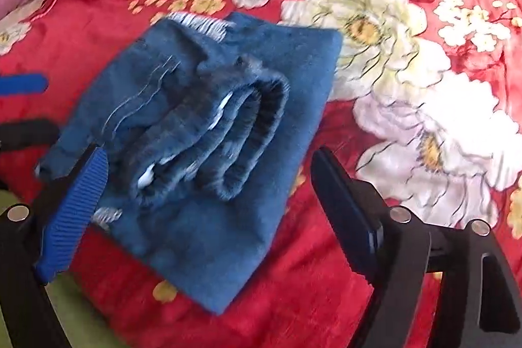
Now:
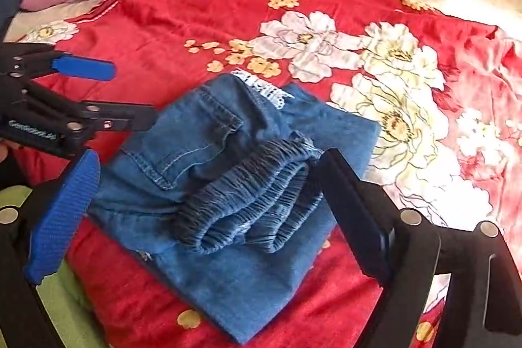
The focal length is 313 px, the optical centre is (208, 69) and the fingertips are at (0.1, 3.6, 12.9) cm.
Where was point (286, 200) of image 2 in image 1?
[236, 136]
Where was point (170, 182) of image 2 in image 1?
[108, 137]
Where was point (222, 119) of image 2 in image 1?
[157, 61]
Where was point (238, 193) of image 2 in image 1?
[176, 134]
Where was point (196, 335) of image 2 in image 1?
[176, 309]
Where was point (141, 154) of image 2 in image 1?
[80, 118]
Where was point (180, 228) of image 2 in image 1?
[121, 182]
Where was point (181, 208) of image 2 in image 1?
[121, 159]
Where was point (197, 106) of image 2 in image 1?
[131, 55]
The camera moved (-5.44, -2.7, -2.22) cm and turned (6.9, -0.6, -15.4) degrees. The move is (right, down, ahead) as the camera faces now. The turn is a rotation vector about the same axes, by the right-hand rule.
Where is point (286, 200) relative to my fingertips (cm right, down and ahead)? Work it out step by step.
Same point in image 1: (236, 136)
Lens distortion: too large to triangulate
Estimated depth ≈ 21.7 cm
Right of the camera ≈ 5.9 cm
Down from the camera ≈ 9.9 cm
From the fingertips = (right, down, depth) - fingertips = (5.9, 9.9, 21.7) - (0.1, 3.6, 12.9) = (5.8, 6.3, 8.8) cm
If I closed now, would that point be between the fingertips? no
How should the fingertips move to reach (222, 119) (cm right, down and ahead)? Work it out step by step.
Same point in image 1: (157, 61)
Lens distortion: small
With the camera's turn undone = (157, 61) rotated by (-6.9, 0.6, 15.4) degrees = (159, 85)
Parallax in x = 159 - 222 = -63 px
Pixels from centre = 159 - 208 = -49 px
Depth = (focal length × move right - pixels from centre × move ahead) / parallax = (313 × (-5.44) - (-49) × (-2.22)) / (-63) = (-1702.72 - 108.78) / (-63) = -1811.5 / (-63) = 28.8 cm
Right of the camera = (x - centre x) × depth / focal length = (222 - 208) × 28.8 / 313 = 1.3 cm
Down from the camera = (y - centre y) × depth / focal length = (119 - 69) × 28.8 / 313 = 4.6 cm
From the fingertips = (right, down, depth) - fingertips = (1.3, 4.6, 28.8) - (0.1, 3.6, 12.9) = (1.2, 1.0, 15.9) cm
If I closed now, would that point be between the fingertips? no
